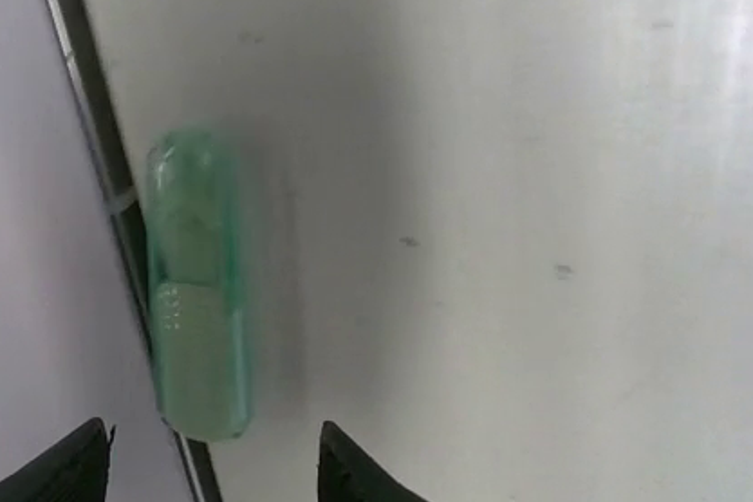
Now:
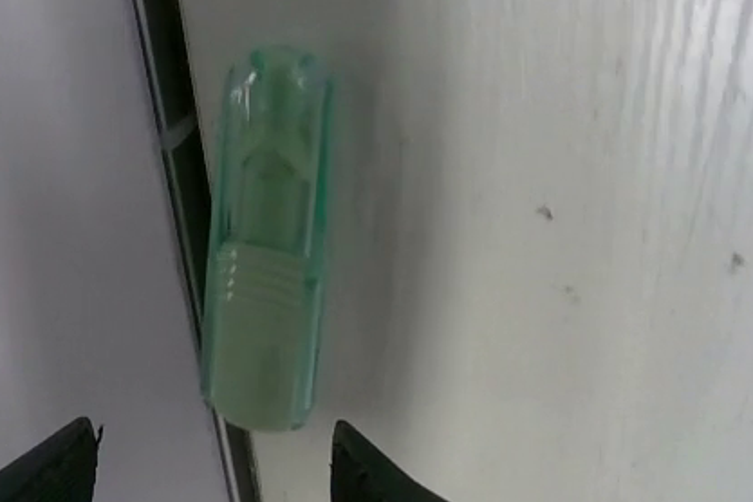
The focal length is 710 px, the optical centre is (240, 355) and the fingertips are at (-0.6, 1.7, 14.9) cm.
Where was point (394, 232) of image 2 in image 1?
[297, 267]
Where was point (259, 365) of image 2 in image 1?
[198, 381]
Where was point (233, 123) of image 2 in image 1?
[159, 190]
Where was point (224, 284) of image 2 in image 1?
[169, 317]
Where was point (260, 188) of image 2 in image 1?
[183, 238]
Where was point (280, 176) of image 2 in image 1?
[195, 228]
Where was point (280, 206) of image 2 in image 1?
[201, 251]
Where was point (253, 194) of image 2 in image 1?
[178, 243]
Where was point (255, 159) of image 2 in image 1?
[175, 217]
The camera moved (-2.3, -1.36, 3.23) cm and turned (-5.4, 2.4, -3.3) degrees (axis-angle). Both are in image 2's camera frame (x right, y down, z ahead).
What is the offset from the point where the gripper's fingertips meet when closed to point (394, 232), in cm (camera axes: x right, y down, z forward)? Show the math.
Same point in image 1: (297, 267)
Lens distortion: small
Without the rotation = (297, 267) rotated by (5.4, -2.4, 3.3) degrees = (275, 201)
Parallax in x = 275 - 394 = -119 px
Pixels from centre = 275 - 240 = 35 px
Depth = (focal length * move right - pixels from centre * move ahead) / parallax = (710 * (-2.3) - 35 * 3.23) / (-119) = (-1633 - 113.05) / (-119) = -1746.05 / (-119) = 14.7 cm
Right of the camera = (x - centre x) * depth / focal length = (394 - 240) * 14.7 / 710 = 3.2 cm
Down from the camera = (y - centre y) * depth / focal length = (232 - 355) * 14.7 / 710 = -2.5 cm
Offset = (right, down, depth) - fingertips = (3.2, -2.5, 14.7) - (-0.6, 1.7, 14.9) = (3.8, -4.2, -0.2) cm
Would the fingertips close on that exact spot? no
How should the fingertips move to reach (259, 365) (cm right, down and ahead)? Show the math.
Same point in image 1: (198, 381)
Lens distortion: small
Without the rotation = (198, 381) rotated by (5.4, -2.4, 3.3) degrees = (168, 311)
Parallax in x = 168 - 259 = -91 px
Pixels from centre = 168 - 240 = -72 px
Depth = (focal length * move right - pixels from centre * move ahead) / parallax = (710 * (-2.3) - (-72) * 3.23) / (-91) = (-1633 - (-232.56)) / (-91) = -1400.44 / (-91) = 15.4 cm
Right of the camera = (x - centre x) * depth / focal length = (259 - 240) * 15.4 / 710 = 0.4 cm
Down from the camera = (y - centre y) * depth / focal length = (365 - 355) * 15.4 / 710 = 0.2 cm
Offset = (right, down, depth) - fingertips = (0.4, 0.2, 15.4) - (-0.6, 1.7, 14.9) = (1.0, -1.5, 0.5) cm
Would the fingertips close on that exact spot? maybe
